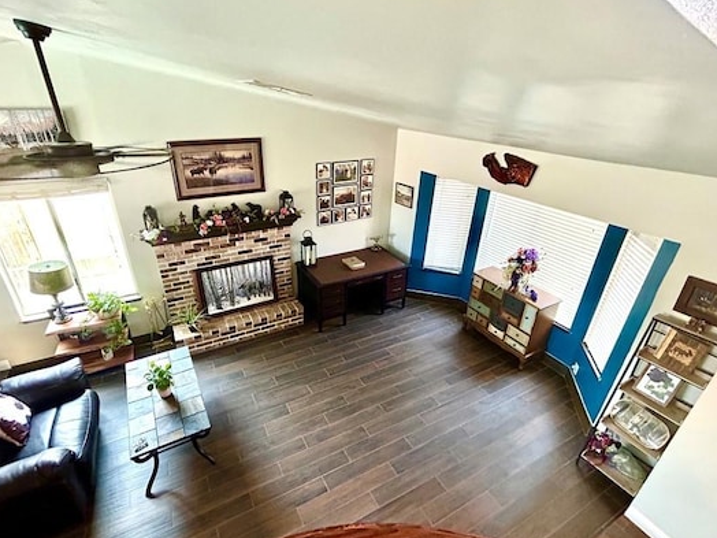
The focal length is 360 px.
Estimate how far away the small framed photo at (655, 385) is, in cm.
253.7
